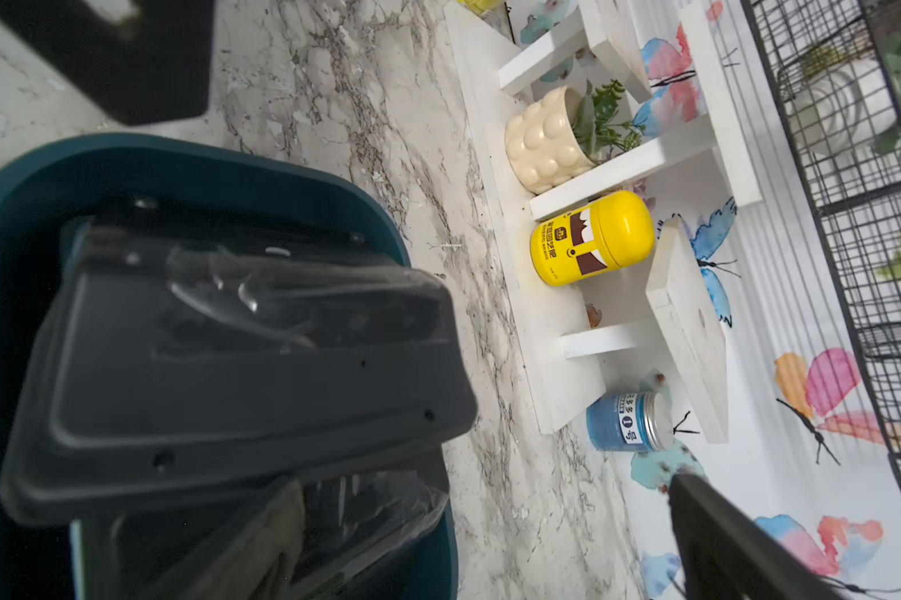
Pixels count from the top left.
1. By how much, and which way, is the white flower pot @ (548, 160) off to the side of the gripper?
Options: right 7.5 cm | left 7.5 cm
right 7.5 cm
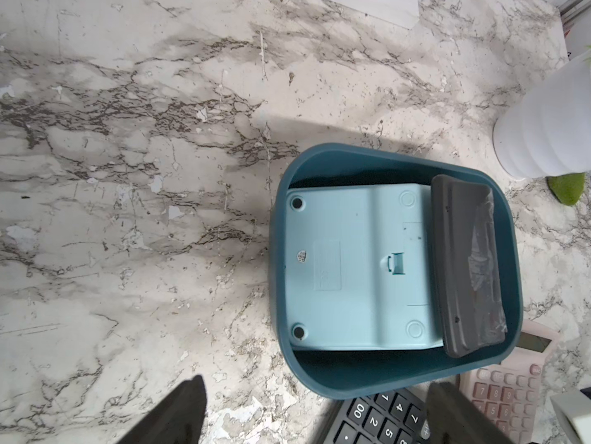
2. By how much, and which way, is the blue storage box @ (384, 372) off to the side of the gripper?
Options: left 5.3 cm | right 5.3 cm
right 5.3 cm
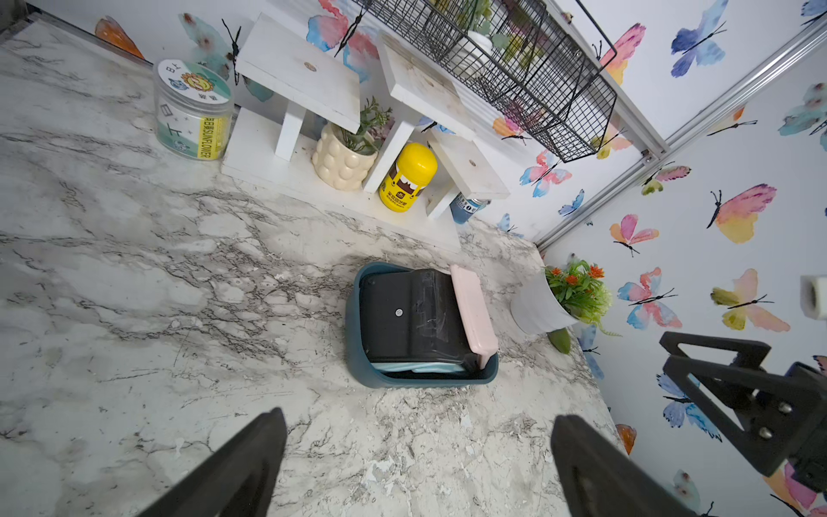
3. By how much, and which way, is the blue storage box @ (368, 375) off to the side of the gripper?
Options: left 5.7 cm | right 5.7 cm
left 5.7 cm
